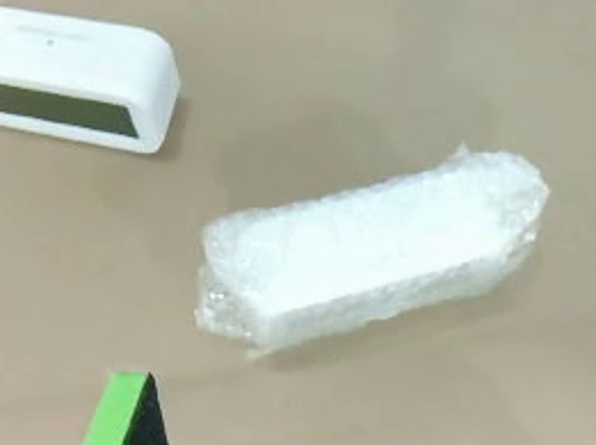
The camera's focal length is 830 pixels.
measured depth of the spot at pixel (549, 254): 0.48 meters.
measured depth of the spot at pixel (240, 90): 0.53 meters.
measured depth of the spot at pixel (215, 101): 0.53 meters.
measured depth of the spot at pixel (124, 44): 0.47 meters.
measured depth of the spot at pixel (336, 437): 0.45 meters.
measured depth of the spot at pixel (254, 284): 0.40 meters.
